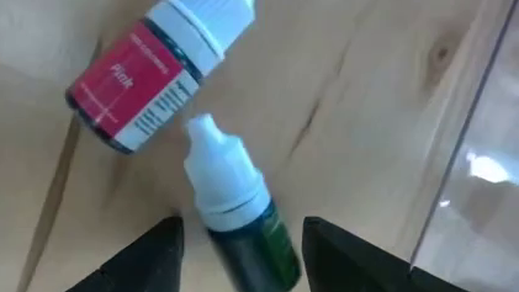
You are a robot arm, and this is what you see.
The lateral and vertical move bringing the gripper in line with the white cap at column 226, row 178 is 0.007m to the left and 0.022m up.
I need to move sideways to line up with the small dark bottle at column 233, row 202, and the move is 0.005m to the left.
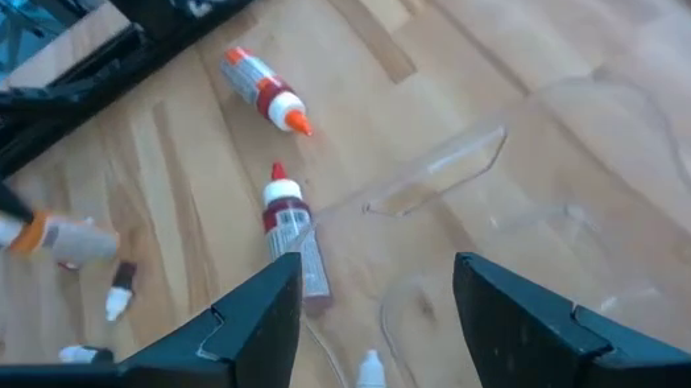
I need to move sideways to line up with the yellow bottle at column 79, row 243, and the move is 0.213m to the left.
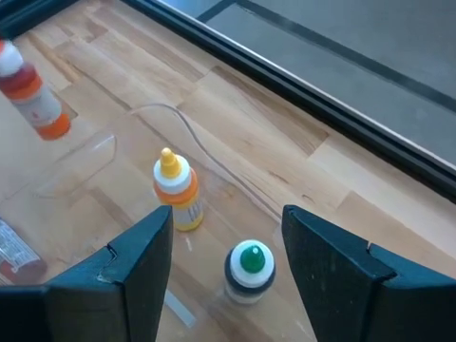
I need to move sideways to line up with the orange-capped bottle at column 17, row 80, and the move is 0.166m to the left.
